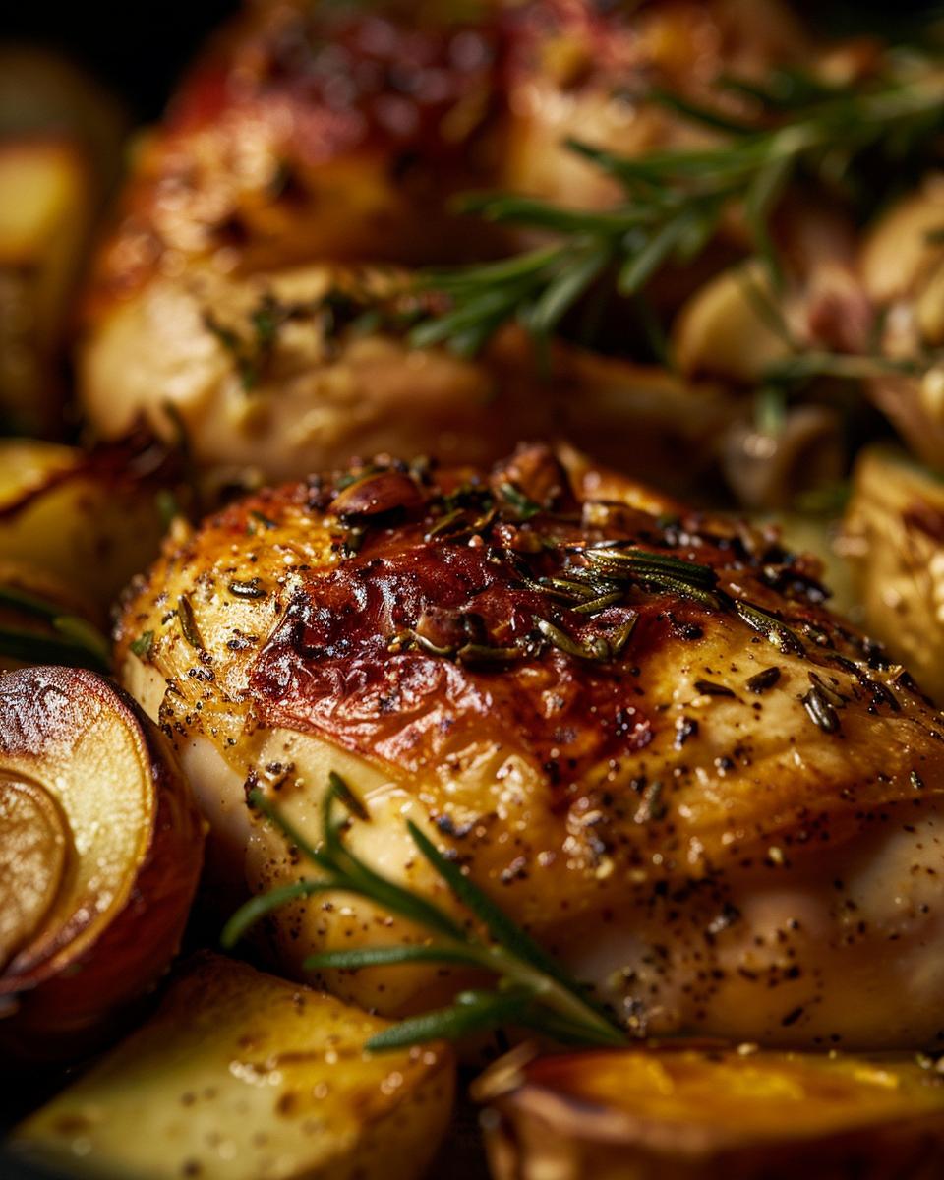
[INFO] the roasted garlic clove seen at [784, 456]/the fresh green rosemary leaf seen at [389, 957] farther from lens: roasted garlic clove
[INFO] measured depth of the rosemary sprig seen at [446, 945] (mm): 242
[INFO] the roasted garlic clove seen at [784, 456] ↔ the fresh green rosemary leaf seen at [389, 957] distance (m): 0.16
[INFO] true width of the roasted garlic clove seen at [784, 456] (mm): 14
